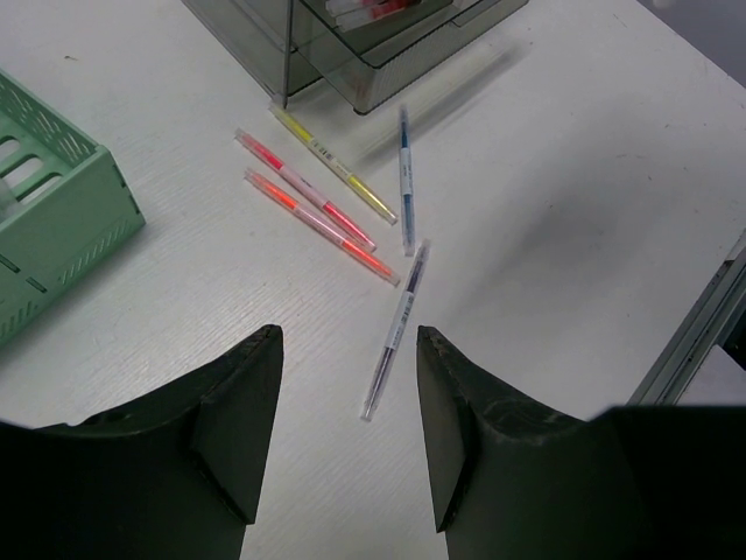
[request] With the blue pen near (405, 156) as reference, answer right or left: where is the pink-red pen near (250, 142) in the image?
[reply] left
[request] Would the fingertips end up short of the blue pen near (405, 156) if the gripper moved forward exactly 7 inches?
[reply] yes
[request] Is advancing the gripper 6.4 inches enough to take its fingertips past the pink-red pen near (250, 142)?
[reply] no
